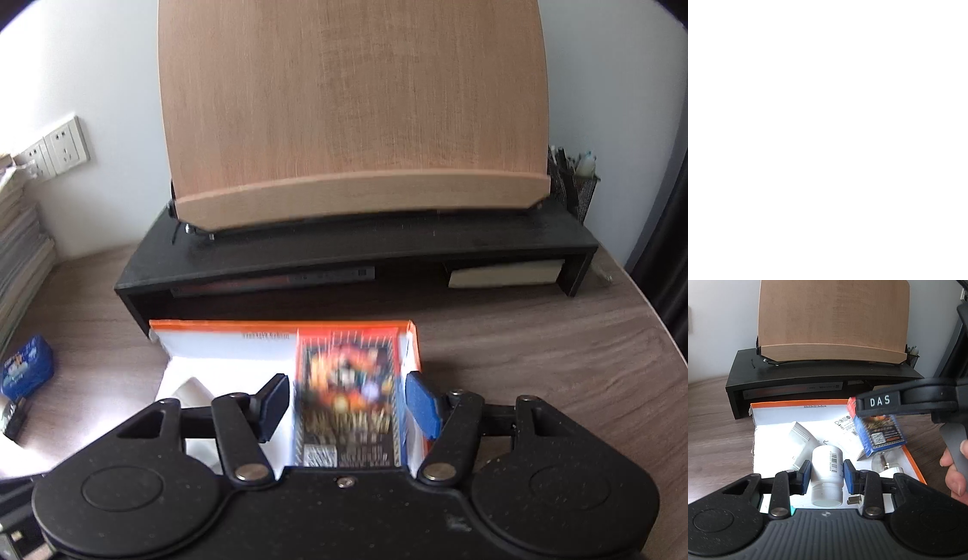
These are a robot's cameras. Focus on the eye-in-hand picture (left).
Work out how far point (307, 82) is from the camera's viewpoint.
Estimated at 9.2 in.
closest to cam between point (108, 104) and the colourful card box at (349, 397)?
It's the colourful card box at (349, 397).
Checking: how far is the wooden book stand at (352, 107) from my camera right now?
Roughly 9.8 in.
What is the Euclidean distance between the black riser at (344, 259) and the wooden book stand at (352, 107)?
The distance is about 5.4 in.
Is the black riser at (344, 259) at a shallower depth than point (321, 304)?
yes
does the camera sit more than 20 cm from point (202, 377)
yes
